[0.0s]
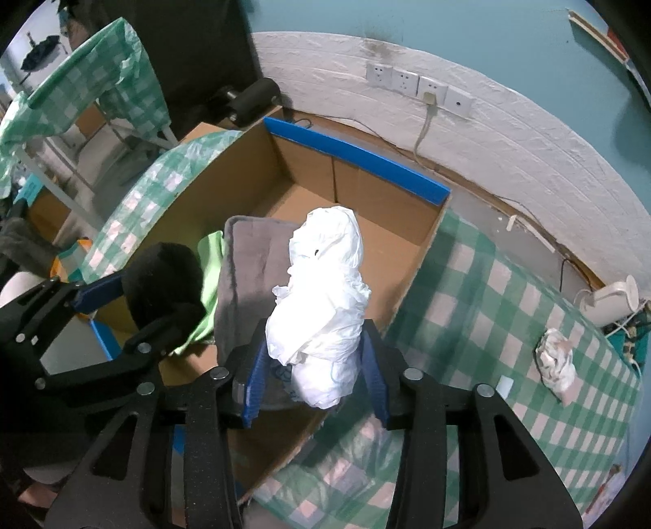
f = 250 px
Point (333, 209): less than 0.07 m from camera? Nope.
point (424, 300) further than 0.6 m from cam Nope.
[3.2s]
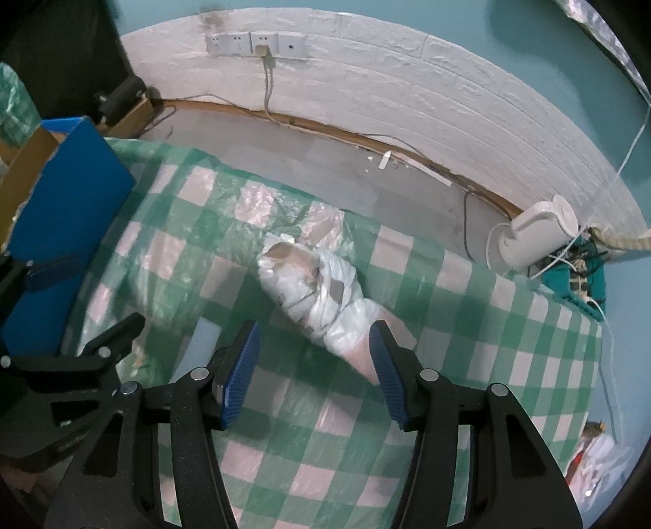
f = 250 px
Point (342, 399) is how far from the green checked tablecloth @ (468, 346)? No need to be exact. Approx. 0.12 m.
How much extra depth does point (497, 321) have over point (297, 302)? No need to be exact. Approx. 0.03 m.
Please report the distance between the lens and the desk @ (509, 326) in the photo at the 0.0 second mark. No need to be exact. Approx. 0.23 m.
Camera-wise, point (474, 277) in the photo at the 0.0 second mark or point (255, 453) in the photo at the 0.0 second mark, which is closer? Point (255, 453) in the photo at the 0.0 second mark.
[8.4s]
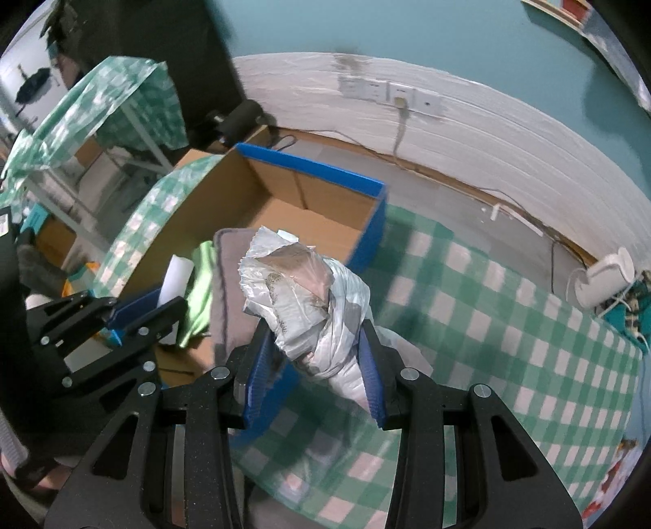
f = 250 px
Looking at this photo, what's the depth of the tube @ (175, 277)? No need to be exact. Approx. 0.17 m.
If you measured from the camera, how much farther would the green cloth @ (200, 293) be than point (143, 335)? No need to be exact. Approx. 0.20 m.
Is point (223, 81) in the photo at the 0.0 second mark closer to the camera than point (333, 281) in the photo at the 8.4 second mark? Nope.
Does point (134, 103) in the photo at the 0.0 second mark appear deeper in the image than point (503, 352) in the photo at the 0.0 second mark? Yep.
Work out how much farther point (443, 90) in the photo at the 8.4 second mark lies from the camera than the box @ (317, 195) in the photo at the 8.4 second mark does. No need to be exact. Approx. 0.19 m.
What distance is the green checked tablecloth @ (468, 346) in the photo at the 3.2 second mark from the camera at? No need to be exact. Approx. 0.18 m.
